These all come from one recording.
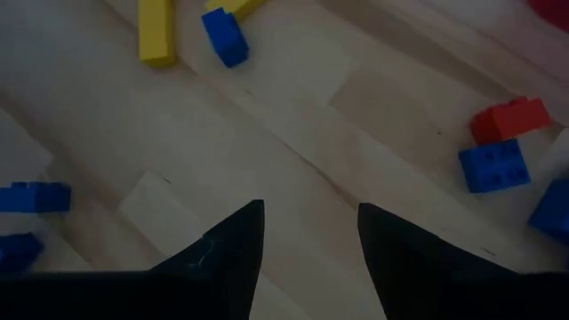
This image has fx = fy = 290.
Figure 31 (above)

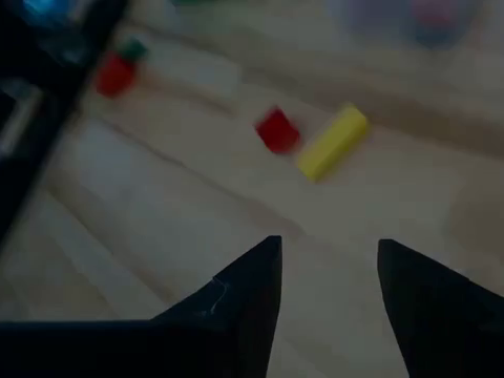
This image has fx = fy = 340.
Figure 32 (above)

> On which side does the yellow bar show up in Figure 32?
right
